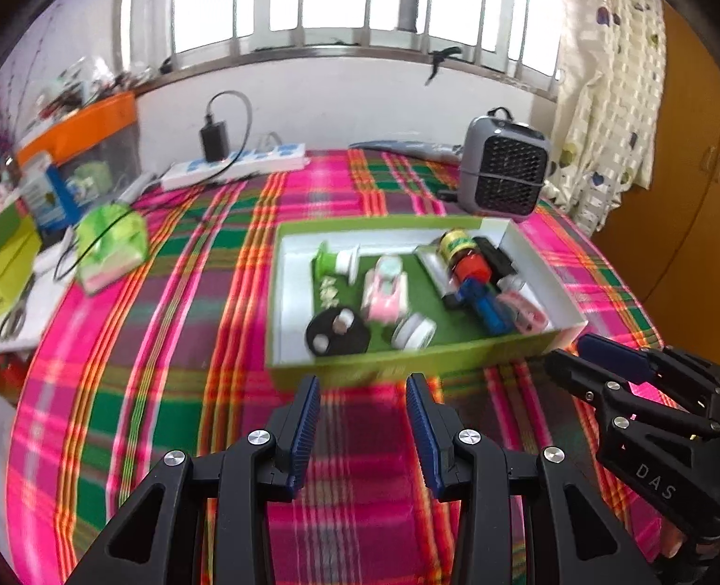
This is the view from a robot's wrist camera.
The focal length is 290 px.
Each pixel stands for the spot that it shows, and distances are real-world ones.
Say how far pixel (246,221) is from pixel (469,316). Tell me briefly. 25.6 centimetres or so.
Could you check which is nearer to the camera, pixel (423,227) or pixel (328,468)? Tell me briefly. Pixel (328,468), it seems.
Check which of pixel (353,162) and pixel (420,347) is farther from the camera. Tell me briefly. Pixel (353,162) is deeper.
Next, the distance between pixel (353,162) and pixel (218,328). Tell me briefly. It comes to 36.6 centimetres.
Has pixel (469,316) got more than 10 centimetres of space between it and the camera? yes
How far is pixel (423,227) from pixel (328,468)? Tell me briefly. I get 22.1 centimetres.
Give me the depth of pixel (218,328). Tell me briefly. Its depth is about 20.3 centimetres.
